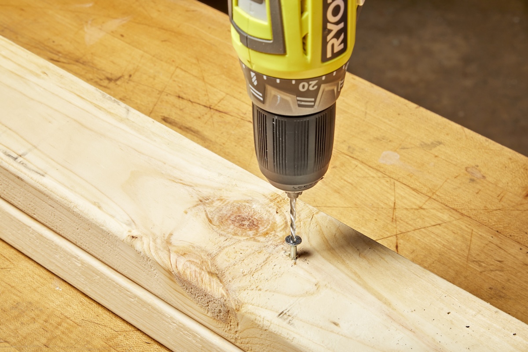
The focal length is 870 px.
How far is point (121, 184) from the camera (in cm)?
53.5
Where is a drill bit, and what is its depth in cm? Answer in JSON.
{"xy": [293, 229], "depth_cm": 49.0}
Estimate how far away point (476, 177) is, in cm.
58.8
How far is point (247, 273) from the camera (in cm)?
49.5
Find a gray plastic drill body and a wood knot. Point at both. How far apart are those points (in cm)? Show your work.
Gray plastic drill body: at (293, 126), depth ≈ 43.4 cm
Wood knot: at (242, 218), depth ≈ 51.9 cm
Difference in the image plane ≈ 5.7 cm
Depth difference = 51.9 - 43.4 = 8.5 cm
Straight-line distance = √(difference in the image plane² + depth difference²) = √(5.7² + 8.5²) = 10.2 cm
